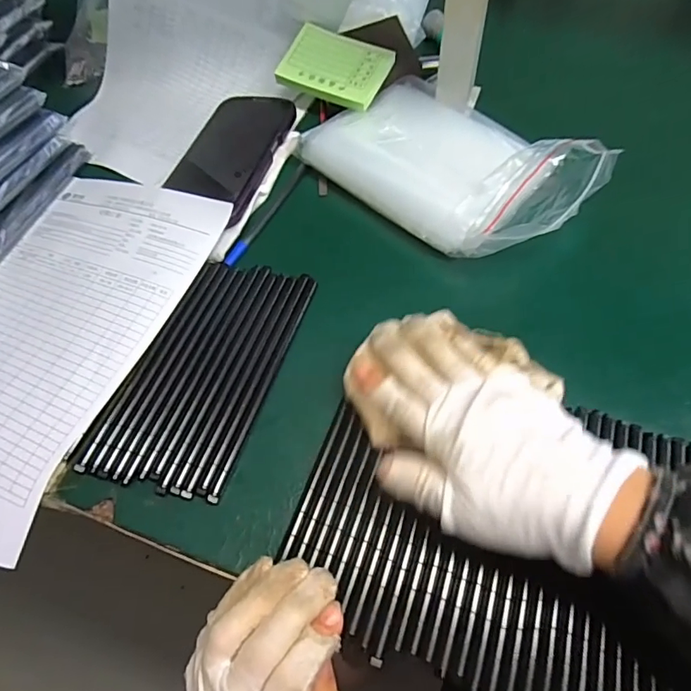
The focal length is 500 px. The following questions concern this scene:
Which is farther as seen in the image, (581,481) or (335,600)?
(335,600)

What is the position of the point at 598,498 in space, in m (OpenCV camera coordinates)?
(0.109, 0.066, 0.214)

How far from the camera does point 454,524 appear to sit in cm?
24.3

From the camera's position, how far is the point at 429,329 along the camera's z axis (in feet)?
1.070

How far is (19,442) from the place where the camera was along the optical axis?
325 millimetres

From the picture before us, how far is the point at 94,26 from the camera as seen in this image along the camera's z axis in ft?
1.942

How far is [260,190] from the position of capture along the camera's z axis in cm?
43.4

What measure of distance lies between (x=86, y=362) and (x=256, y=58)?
0.372 m

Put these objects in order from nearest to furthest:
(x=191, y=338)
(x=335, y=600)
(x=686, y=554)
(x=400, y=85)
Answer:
1. (x=686, y=554)
2. (x=335, y=600)
3. (x=191, y=338)
4. (x=400, y=85)

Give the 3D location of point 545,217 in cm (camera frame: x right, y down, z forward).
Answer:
(16.0, -10.2, 39.9)

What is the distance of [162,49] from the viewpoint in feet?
1.717

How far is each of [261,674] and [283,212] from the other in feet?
1.087

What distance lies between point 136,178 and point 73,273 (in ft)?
0.432

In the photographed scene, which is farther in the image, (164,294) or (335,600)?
(164,294)

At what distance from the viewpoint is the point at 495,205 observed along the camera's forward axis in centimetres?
35.5

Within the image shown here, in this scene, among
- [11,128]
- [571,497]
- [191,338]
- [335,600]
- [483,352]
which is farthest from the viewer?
[11,128]

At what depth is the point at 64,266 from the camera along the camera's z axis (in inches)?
16.09

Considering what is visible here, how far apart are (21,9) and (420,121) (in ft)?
1.522

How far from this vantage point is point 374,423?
0.295 m

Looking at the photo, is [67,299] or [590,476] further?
[67,299]

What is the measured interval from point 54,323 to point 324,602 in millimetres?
284

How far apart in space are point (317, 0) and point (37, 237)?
1.122 ft

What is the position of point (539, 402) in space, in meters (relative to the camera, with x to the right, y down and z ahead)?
(0.105, 0.031, 0.271)
